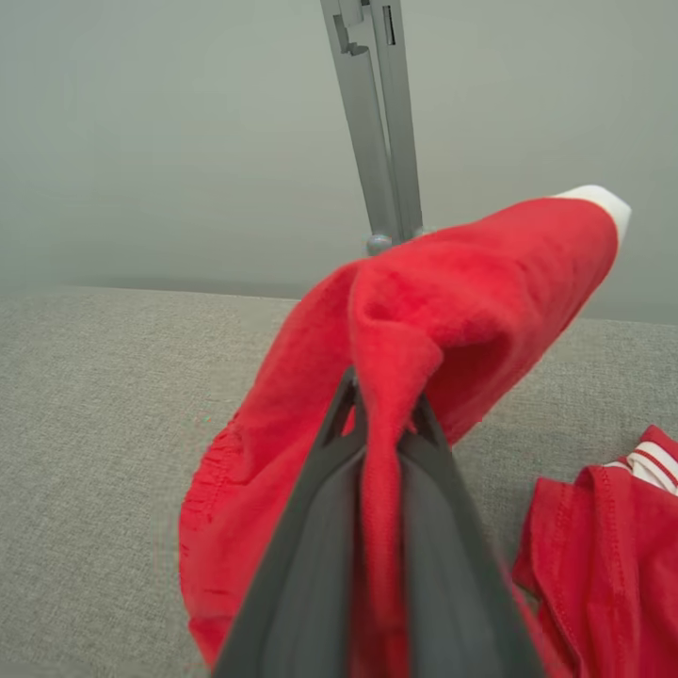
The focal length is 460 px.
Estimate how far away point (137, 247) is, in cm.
72.3
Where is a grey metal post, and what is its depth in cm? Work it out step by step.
Location: (376, 123)
Edge pixels: (348, 126), (411, 114)
Size in the image = √((411 - 348)² + (126 - 114)²) = 64 px
True size ≈ 6.8 cm
Distance from the camera = focal length × true size / size in the image = 460 × 6.8 / 64 = 48.9 cm
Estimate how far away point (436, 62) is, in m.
0.429
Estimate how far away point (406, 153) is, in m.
0.508
